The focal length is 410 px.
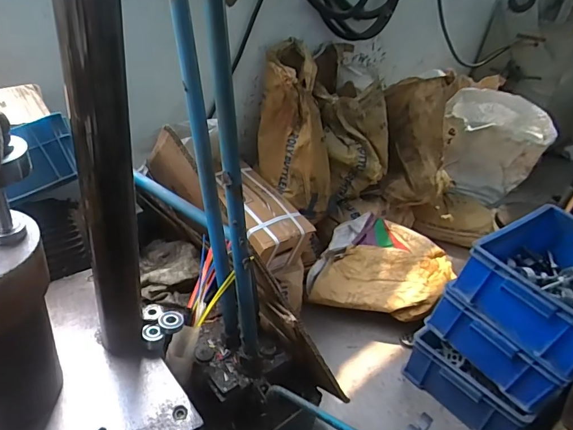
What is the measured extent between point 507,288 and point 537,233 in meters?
0.373

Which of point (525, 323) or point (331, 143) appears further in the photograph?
point (331, 143)

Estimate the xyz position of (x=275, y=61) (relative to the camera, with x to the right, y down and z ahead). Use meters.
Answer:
(-0.037, -0.474, 1.268)

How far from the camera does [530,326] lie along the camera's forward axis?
37.36 inches

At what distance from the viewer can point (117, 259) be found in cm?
52.5

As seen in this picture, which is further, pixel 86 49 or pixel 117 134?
pixel 117 134

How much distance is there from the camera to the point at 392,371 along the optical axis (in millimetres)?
1243

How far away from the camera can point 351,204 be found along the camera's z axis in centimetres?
160.8

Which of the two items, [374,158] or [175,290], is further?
[374,158]

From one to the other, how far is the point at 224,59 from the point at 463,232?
62.46 inches

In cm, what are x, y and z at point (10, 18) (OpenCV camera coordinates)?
(-58.4, -41.7, 79.7)

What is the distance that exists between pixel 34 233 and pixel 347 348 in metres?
1.037

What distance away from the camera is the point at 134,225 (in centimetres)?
52.1

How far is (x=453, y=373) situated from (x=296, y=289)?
0.461 meters

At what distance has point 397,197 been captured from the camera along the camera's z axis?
1.654 metres

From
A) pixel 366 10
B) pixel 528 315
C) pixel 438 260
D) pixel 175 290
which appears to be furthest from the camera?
pixel 366 10

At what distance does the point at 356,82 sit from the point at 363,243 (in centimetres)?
56.7

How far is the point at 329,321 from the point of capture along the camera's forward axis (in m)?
1.348

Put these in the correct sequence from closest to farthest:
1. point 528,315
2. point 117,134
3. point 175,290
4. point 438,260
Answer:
point 117,134, point 175,290, point 528,315, point 438,260

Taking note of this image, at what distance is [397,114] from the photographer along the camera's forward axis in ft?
5.273

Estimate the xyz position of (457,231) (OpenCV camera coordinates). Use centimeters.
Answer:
(71.4, 6.9, 184.3)

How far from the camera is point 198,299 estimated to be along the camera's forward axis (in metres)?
0.695

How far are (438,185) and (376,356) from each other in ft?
2.435
